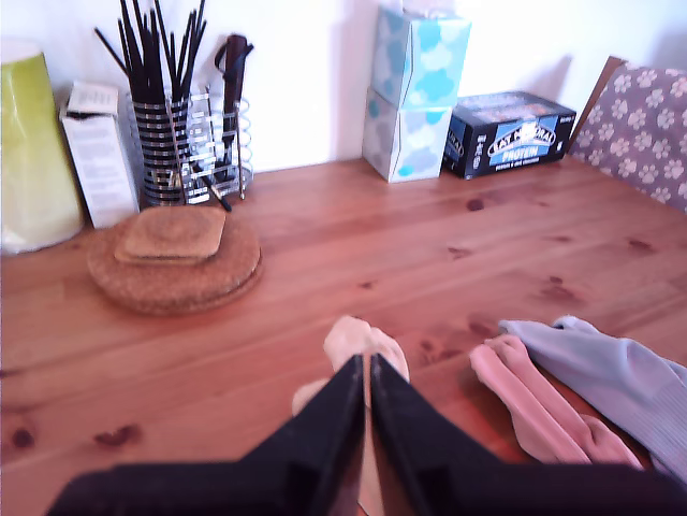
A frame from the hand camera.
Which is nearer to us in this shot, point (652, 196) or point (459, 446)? point (459, 446)
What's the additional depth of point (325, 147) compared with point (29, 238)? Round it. 0.25 m
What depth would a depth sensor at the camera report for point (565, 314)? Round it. 0.55 m
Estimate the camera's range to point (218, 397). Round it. 0.43 m
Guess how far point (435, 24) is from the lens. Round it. 0.66 m
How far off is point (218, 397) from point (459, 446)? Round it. 0.38 m
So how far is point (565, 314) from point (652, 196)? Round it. 0.46 m
